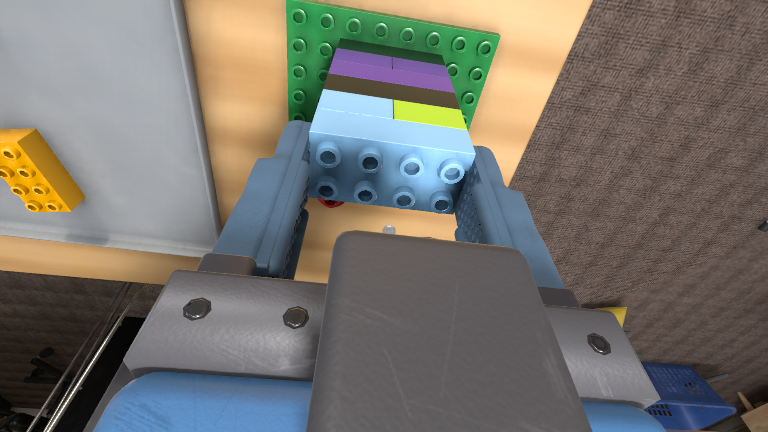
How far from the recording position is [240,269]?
0.084 m

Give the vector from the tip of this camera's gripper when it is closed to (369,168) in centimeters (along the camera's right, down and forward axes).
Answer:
(-0.7, 0.5, -1.7)

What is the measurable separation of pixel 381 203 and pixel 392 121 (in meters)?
0.034

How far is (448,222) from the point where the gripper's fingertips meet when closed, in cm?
18.2

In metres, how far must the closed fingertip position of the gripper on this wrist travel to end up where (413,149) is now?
0.021

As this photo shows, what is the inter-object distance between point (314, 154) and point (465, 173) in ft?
0.197

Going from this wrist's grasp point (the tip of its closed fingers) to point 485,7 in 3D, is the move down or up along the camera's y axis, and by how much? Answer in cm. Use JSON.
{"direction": "up", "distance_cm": 9.9}

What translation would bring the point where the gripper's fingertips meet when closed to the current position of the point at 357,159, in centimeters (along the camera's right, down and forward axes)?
(-1.2, 0.1, -1.6)

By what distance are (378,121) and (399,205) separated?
0.035m

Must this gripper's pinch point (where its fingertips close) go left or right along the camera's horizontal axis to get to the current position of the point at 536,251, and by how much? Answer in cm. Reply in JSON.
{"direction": "right", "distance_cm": 4.3}

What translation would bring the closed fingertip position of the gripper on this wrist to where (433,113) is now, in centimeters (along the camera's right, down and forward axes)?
(2.0, -2.2, 0.4)

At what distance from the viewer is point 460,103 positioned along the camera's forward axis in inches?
9.69

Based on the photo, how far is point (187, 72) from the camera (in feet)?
0.739

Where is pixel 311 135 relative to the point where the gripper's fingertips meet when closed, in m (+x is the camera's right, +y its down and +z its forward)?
(-0.028, -0.006, -0.022)

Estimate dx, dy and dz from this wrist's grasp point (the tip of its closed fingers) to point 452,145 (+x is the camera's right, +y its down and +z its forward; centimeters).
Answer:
(2.5, -0.4, -1.5)

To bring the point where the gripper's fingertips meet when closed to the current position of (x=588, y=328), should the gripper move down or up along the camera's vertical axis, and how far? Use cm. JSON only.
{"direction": "down", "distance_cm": 4.7}

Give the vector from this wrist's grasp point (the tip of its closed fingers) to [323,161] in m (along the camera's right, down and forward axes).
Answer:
(-0.024, 0.003, -0.019)

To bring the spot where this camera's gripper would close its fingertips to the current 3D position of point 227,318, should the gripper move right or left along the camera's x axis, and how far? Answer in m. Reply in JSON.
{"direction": "left", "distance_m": 0.030}

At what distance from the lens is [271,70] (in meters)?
0.239

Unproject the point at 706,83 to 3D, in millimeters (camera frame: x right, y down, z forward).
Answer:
(981, -403, 1103)
